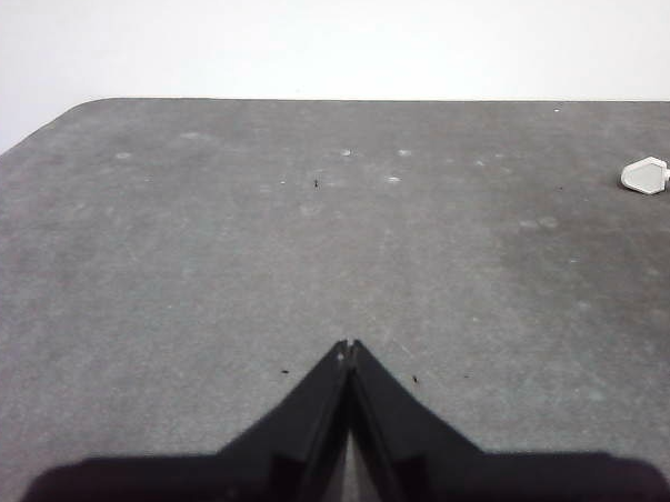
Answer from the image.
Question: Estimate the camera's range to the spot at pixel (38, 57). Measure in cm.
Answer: 68.7cm

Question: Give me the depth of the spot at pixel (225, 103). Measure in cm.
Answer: 69.2cm

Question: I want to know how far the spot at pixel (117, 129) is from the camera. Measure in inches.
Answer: 23.8in

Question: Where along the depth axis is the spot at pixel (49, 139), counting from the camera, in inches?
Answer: 22.7in

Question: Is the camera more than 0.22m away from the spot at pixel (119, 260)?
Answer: Yes

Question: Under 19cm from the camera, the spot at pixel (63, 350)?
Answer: No

